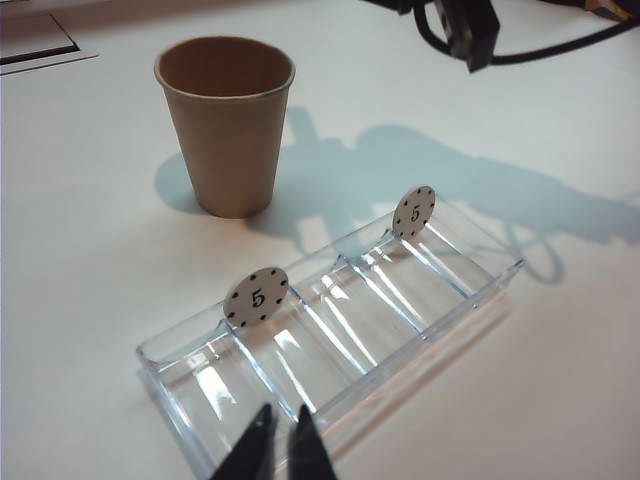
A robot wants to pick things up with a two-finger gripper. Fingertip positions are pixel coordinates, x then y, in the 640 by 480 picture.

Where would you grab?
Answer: [[361, 240], [447, 209]]

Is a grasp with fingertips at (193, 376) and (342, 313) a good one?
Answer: No

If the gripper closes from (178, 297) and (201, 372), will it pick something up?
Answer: No

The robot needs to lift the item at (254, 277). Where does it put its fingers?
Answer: [[200, 338], [308, 283]]

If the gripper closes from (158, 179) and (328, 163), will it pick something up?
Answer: No

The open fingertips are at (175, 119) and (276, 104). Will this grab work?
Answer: No

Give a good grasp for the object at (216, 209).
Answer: [[147, 112], [306, 114]]

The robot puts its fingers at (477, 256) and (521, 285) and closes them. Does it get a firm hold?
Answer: No

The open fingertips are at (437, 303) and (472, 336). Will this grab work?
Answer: Yes

